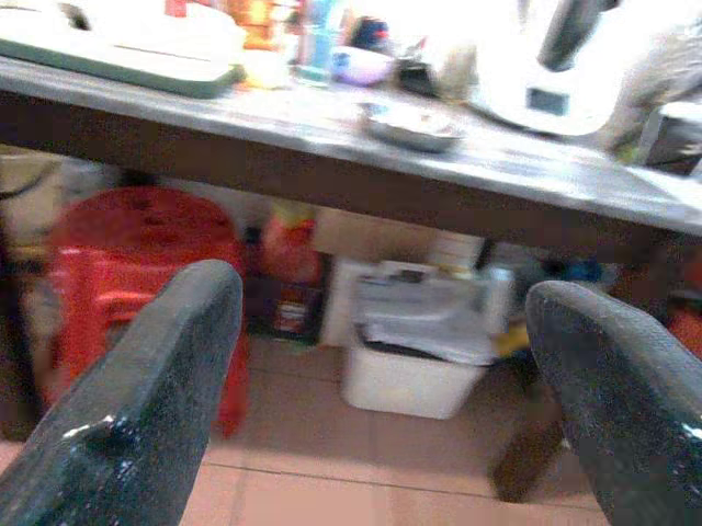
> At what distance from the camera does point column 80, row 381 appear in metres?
It's roughly 0.062 meters from the lens.
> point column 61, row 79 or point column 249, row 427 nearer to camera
Point column 61, row 79 is nearer.
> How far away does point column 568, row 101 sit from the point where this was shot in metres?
Somewhere near 0.923 meters.
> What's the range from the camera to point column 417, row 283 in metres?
1.173 meters, roughly.
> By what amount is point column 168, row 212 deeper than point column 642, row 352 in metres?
About 0.789 meters.
